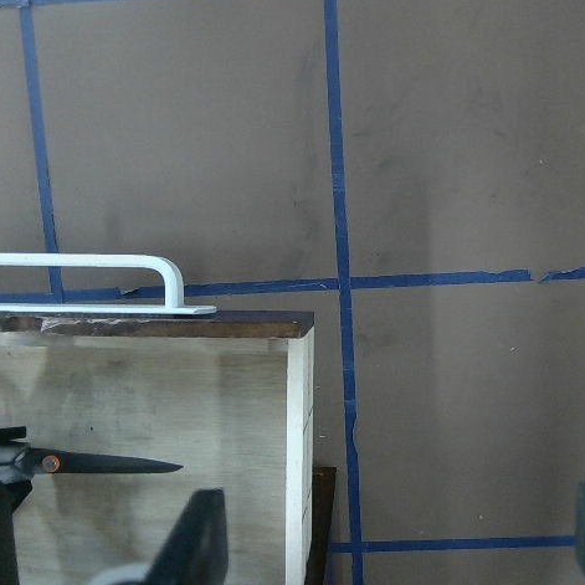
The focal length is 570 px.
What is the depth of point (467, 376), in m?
0.489
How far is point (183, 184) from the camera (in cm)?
47.1
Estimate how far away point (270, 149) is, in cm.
46.4
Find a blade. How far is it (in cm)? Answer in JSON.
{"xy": [41, 460], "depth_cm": 36.8}
